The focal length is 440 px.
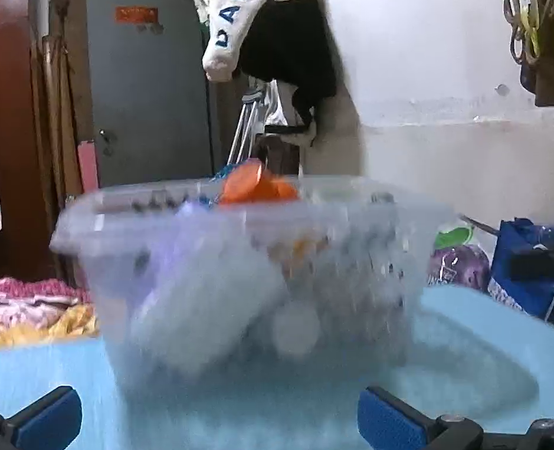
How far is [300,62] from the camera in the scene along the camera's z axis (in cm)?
139.9

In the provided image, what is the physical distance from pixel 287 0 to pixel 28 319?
1.32 meters

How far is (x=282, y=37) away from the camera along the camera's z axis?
136.4cm

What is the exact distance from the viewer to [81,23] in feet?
7.91

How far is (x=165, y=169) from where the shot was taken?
8.990 ft

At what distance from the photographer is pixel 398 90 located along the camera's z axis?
1228 millimetres

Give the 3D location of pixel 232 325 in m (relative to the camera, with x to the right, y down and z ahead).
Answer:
(-0.029, 0.067, 0.287)

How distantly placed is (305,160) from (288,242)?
4.949 ft

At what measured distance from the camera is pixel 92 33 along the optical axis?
2.38 metres

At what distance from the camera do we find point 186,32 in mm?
2662

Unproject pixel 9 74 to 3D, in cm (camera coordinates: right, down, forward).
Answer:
(-138.2, -86.9, 195.5)

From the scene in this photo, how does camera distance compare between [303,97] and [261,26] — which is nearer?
[261,26]

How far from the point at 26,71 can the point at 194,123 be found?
1138 millimetres

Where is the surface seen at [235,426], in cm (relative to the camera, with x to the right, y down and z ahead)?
(-2.4, 12.4, 25.2)

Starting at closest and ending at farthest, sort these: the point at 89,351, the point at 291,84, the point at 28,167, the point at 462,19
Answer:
the point at 89,351 → the point at 462,19 → the point at 291,84 → the point at 28,167

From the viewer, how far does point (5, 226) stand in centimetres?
205.9

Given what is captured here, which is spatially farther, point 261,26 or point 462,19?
point 261,26

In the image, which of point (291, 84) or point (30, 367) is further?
point (291, 84)

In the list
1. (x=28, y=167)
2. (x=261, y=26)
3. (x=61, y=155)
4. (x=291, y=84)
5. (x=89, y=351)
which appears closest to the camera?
(x=89, y=351)

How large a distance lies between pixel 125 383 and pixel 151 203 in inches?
7.04

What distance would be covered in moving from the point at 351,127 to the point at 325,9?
1.528 feet

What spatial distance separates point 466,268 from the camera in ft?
3.19

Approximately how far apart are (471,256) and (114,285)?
0.93 m
